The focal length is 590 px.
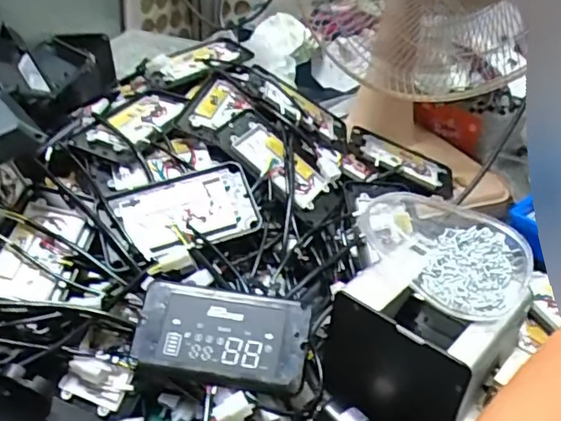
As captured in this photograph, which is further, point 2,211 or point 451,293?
point 2,211

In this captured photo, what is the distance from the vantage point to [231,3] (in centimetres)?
139.7

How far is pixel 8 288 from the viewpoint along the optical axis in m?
0.564

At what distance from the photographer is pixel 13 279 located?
56.9cm

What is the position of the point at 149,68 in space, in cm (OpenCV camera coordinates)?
(-18.7, -20.3, 84.0)

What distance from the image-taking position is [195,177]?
0.631 m

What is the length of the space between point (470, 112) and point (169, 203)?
53.3cm

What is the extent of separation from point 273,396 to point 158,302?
0.136m

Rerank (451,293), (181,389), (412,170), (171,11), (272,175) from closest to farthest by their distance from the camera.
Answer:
(451,293) < (181,389) < (272,175) < (412,170) < (171,11)

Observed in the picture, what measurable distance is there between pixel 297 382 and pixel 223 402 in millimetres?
66

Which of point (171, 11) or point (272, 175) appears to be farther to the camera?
point (171, 11)

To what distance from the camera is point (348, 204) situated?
69.4 centimetres

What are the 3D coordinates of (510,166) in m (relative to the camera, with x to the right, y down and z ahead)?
(0.395, -0.076, 1.005)

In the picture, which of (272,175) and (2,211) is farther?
(272,175)

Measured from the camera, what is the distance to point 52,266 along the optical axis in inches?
22.66

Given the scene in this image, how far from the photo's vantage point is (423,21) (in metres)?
0.826

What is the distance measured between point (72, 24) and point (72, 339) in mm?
889

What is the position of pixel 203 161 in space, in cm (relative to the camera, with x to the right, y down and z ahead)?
(-8.9, -5.7, 67.2)

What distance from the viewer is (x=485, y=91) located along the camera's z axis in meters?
0.829

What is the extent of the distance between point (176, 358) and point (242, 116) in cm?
32.4

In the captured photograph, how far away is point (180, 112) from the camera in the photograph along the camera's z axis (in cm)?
70.6

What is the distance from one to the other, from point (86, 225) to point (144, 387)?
185 mm

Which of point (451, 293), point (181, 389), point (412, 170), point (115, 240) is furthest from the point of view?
point (412, 170)
